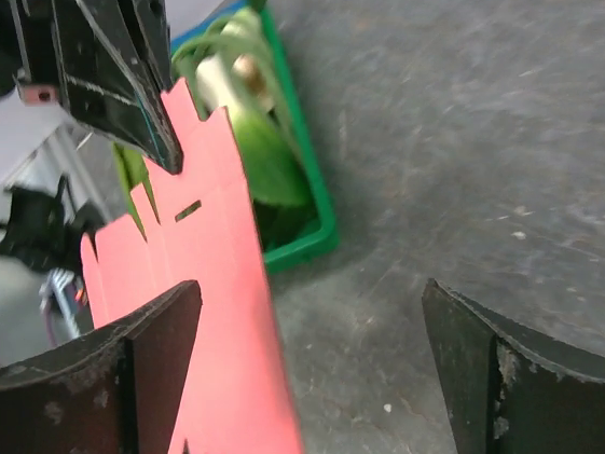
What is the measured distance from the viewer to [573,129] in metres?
0.40

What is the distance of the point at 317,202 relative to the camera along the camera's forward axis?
1.364ft

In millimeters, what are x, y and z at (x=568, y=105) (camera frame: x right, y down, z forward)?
(266, -122, 410)

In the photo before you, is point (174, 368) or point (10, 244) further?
point (10, 244)

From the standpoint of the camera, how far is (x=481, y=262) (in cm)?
39.2

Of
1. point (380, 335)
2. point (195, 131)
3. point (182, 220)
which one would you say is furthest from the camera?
point (380, 335)

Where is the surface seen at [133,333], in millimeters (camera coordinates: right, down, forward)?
(-39, 25, 97)

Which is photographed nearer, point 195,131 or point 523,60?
point 195,131

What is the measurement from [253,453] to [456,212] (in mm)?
311

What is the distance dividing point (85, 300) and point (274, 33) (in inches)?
17.14

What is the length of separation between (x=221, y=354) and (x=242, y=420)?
32mm

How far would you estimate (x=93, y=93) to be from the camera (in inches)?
8.87

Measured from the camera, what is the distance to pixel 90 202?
65.4cm

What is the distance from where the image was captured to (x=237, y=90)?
496mm

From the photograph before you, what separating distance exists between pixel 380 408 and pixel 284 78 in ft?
1.21

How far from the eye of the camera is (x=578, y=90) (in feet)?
1.35

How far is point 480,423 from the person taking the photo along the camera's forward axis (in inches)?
3.83

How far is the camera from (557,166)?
395 millimetres

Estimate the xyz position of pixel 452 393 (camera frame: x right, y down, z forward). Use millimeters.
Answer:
(43, 47, 117)

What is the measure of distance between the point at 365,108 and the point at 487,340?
0.45 m

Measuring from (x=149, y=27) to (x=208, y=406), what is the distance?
191 millimetres

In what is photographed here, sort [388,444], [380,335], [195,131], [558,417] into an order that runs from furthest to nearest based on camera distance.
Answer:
[380,335], [388,444], [195,131], [558,417]

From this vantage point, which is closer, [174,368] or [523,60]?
[174,368]
